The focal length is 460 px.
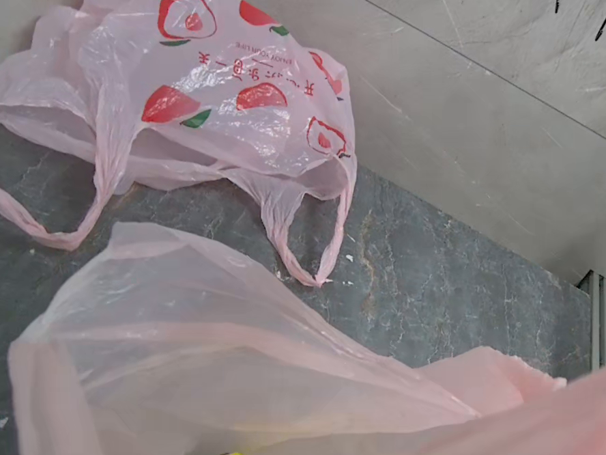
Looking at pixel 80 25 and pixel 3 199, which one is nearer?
pixel 3 199

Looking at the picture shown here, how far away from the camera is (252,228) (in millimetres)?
536

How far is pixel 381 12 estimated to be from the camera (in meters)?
0.641

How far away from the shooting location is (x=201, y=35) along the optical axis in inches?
23.27

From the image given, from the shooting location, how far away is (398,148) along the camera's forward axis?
2.351 feet

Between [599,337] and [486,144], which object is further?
[486,144]

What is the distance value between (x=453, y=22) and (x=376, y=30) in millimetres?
110

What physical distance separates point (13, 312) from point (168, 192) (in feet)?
0.605

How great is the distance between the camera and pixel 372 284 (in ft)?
1.683

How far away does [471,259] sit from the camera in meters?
0.588

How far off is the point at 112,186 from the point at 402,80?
397 mm

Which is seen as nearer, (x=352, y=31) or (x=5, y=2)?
(x=5, y=2)

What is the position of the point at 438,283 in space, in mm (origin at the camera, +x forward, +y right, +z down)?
(538, 167, 63)

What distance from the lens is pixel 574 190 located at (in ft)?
1.961

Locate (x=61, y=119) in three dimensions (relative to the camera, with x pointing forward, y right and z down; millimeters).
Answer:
(523, -219, -92)

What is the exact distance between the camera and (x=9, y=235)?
46.7 cm

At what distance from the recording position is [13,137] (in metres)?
0.555

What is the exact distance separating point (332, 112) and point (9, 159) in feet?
1.075

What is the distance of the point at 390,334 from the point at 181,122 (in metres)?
0.305

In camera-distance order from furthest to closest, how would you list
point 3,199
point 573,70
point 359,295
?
point 573,70 > point 359,295 > point 3,199

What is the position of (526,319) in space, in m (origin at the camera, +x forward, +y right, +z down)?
(0.524, 0.282, 0.107)

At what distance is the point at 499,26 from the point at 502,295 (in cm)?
32.2

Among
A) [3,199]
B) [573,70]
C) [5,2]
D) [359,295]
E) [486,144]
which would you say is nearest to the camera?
[3,199]
